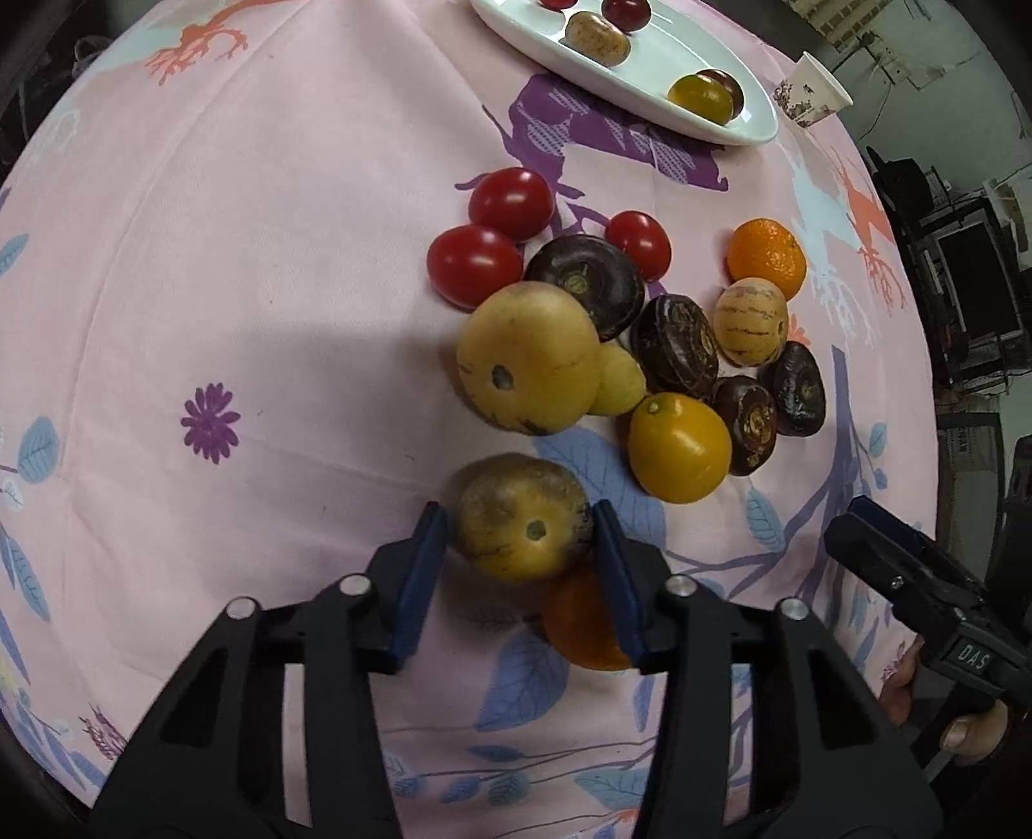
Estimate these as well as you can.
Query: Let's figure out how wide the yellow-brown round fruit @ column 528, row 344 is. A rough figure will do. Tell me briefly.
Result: Just about 0.04 m.
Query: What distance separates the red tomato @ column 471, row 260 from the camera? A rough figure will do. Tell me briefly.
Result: The camera is 0.12 m from the red tomato @ column 471, row 260.
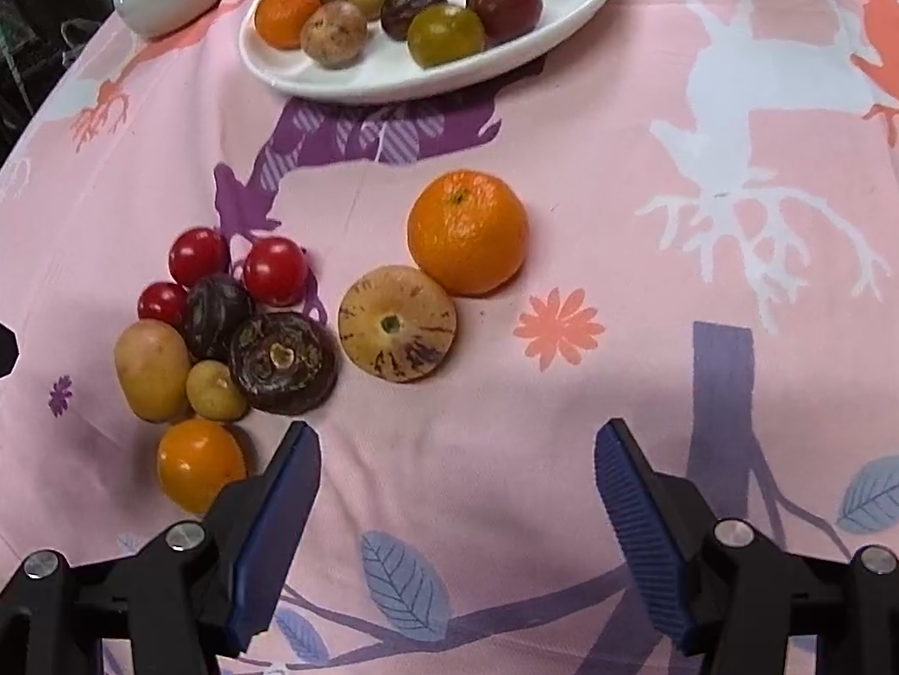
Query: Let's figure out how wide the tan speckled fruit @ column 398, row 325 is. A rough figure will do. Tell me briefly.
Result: Just about 0.04 m.
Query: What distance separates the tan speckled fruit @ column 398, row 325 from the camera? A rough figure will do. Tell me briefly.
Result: The camera is 0.18 m from the tan speckled fruit @ column 398, row 325.
